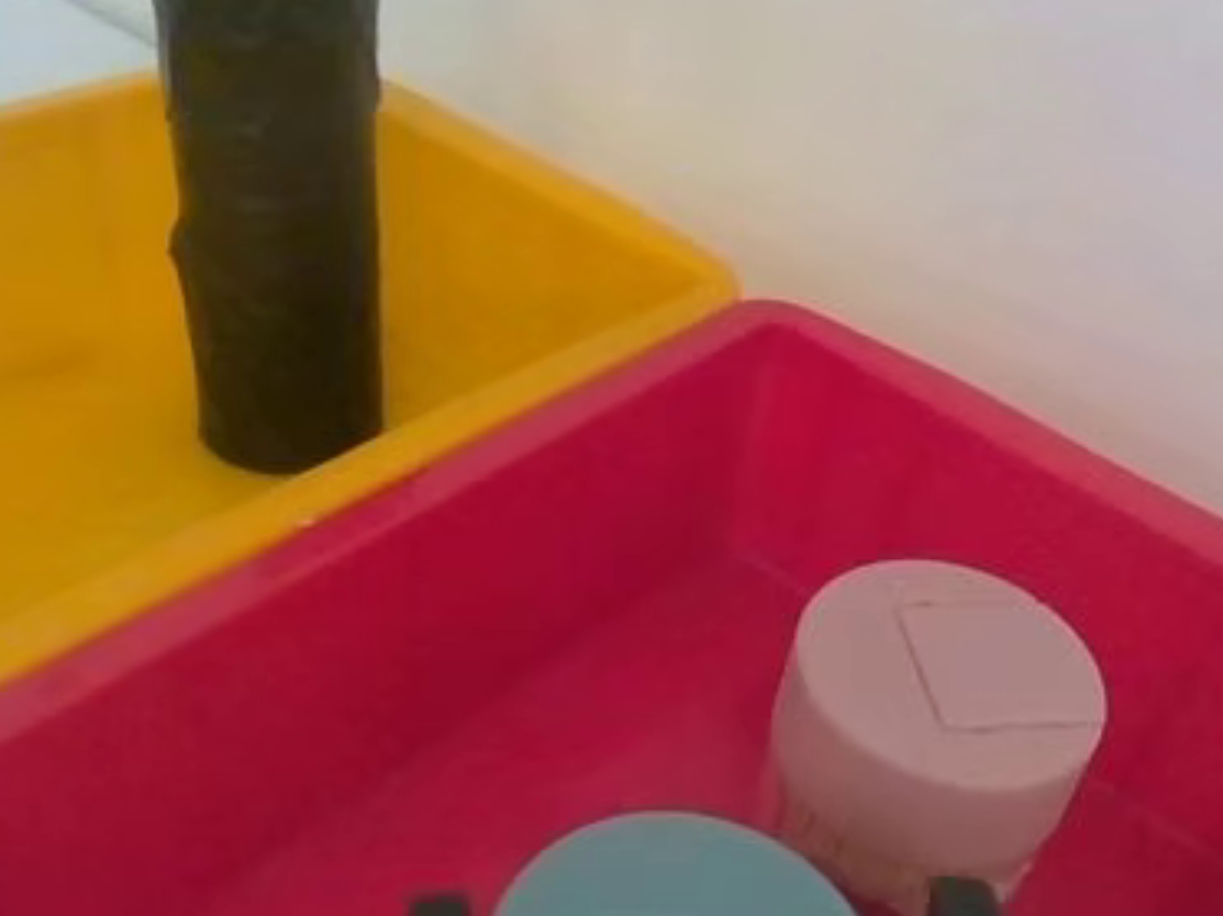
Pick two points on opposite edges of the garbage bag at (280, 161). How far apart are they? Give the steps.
Real span ≈ 4.2 cm
Opposite edges: (176, 161), (374, 161)
Apparent span = 374 - 176 = 198 px
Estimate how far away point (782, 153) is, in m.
0.346
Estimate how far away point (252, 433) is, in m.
0.319
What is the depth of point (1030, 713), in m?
0.192
